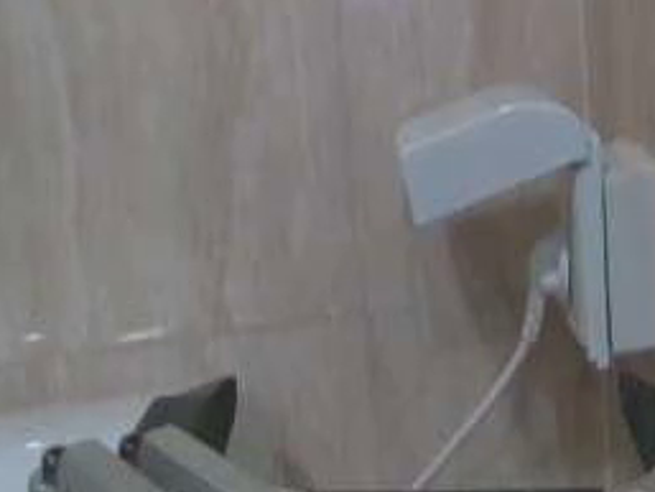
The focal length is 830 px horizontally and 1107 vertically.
white wall box in view: Yes.
point (554, 42) depth: 0.60 meters.
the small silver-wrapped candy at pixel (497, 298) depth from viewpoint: No small silver-wrapped candy in view.
